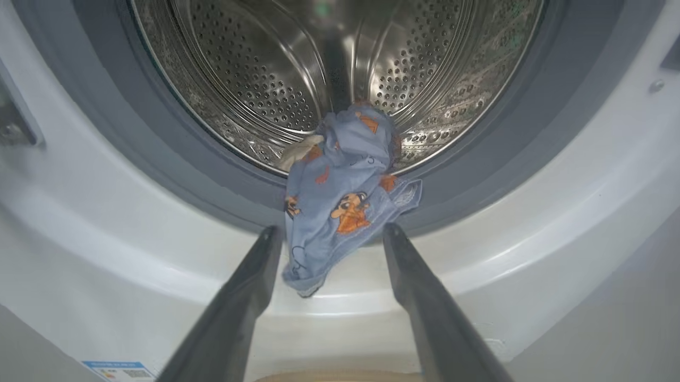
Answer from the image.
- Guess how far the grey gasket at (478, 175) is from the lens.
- From the lens, the grey gasket at (478, 175) is about 197 mm away.
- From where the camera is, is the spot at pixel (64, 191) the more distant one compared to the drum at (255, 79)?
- No
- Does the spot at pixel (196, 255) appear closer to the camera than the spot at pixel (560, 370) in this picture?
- Yes
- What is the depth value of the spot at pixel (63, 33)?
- The estimated depth of the spot at pixel (63, 33) from the camera is 111 mm.
